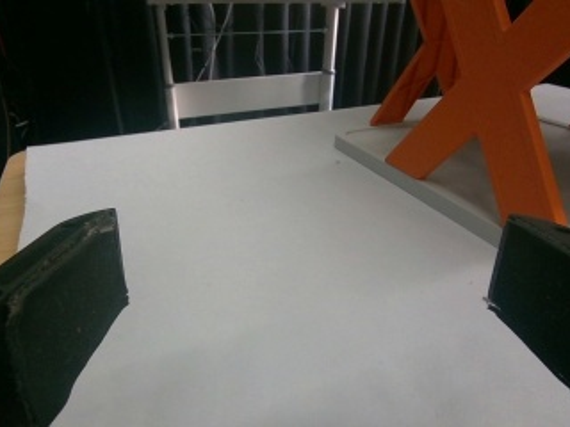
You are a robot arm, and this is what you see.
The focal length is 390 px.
depth from camera for point x=294, y=399
In mm, please. Digits only.
141
How far does the camera sit from point x=73, y=335? In mm, please. Digits only.
70
More than 500 millimeters between the camera and point x=522, y=75? Return a boolean.
False
Point x=36, y=120 and point x=287, y=383: which one is nearer to the camera?
point x=287, y=383
Where along the depth axis is point x=159, y=32, counting from the camera? In mm, please. Digits only.
1613
Measure how far point x=36, y=120 and point x=294, y=399 are from each other. In mm, please. Digits only.
1818
What is the direct line distance between point x=287, y=383 and point x=73, y=335? In mm, please. Digits only.
97
